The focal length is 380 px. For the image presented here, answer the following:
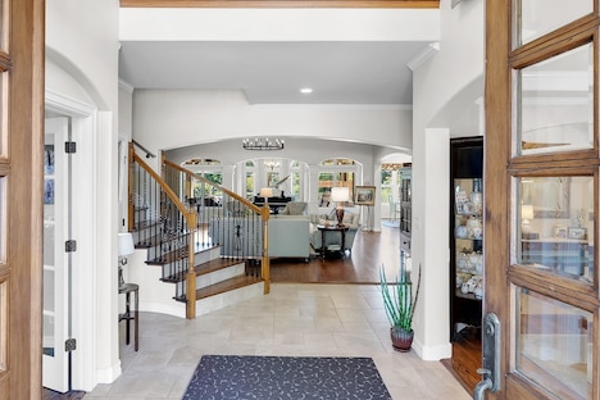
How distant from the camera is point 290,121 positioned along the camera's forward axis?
19.1 feet

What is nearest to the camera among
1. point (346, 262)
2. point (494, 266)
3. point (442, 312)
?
point (494, 266)

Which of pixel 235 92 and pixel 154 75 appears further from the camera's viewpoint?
pixel 235 92

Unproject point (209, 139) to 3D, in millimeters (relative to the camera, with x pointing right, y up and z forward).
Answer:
(-1405, 948, 5821)

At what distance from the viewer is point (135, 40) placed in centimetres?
321

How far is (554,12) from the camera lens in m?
0.98

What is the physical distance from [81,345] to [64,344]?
4.8 inches

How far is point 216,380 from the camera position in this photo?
3259 mm

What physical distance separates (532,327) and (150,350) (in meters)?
3.53

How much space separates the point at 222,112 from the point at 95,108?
2.91 m

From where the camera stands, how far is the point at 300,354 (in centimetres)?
378

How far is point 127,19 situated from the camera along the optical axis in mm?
3173

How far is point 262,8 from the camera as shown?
3.20m

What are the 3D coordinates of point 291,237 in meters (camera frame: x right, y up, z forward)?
(-0.18, -0.71, 7.52)

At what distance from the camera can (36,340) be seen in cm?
115

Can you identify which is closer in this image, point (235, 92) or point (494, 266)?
point (494, 266)

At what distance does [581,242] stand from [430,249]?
2802 mm

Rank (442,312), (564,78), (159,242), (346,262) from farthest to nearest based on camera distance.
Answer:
(346,262), (159,242), (442,312), (564,78)

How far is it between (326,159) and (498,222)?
38.0 feet

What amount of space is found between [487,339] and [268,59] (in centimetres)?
323

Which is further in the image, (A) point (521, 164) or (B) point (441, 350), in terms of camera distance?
(B) point (441, 350)

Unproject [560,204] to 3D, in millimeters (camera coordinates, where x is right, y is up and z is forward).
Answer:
(663, -8, 1025)

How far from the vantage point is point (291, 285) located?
6096 mm
